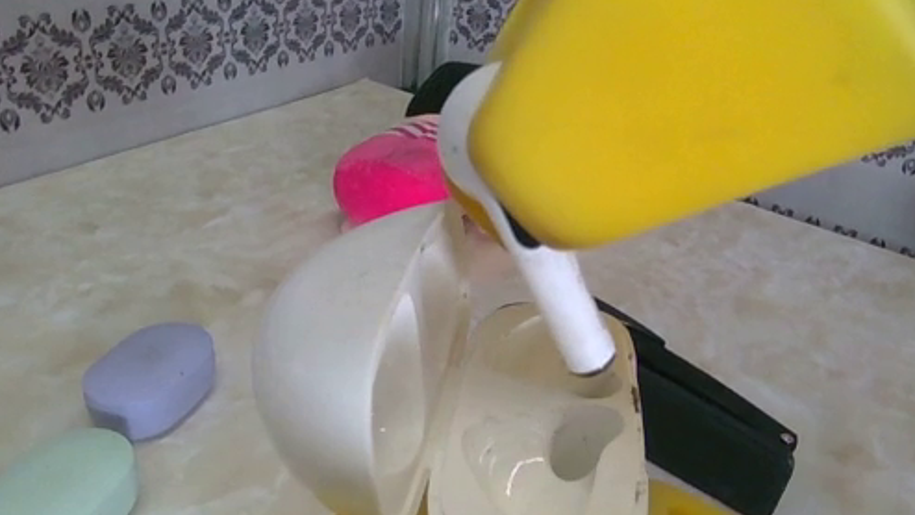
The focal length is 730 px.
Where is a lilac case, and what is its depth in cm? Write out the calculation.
Position in the image: (156, 375)
Opposite edges: (121, 341), (183, 417)
Size in the image = √((183 − 121)² + (417 − 341)²) = 98 px
Real size ≈ 4.4 cm
Depth = focal length × real size / size in the image = 730 × 4.4 / 98 = 32.8 cm
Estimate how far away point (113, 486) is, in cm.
26.0
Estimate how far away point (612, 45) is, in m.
0.06
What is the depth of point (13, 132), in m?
0.47
